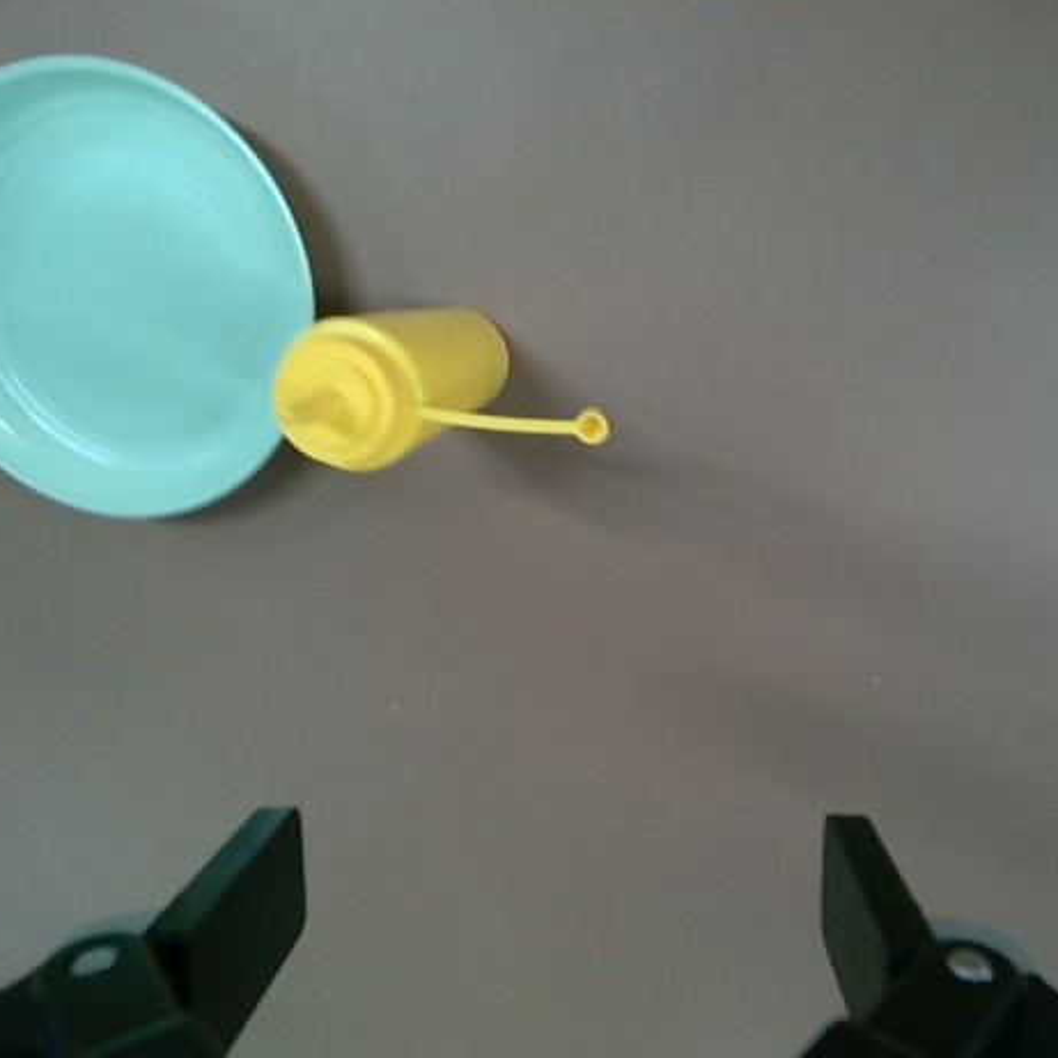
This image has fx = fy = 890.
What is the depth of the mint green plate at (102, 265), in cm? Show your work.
Real span ~ 19.9 cm
Edges: (40, 492), (153, 76)
Span in the image = sqrt((153 - 40)**2 + (492 - 76)**2) = 431 px
Depth = focal length * real span / span in the image = 890 * 19.9 / 431 = 41.1 cm
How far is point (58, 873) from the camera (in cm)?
50.7
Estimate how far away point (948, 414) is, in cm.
39.4
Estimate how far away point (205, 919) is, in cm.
11.6
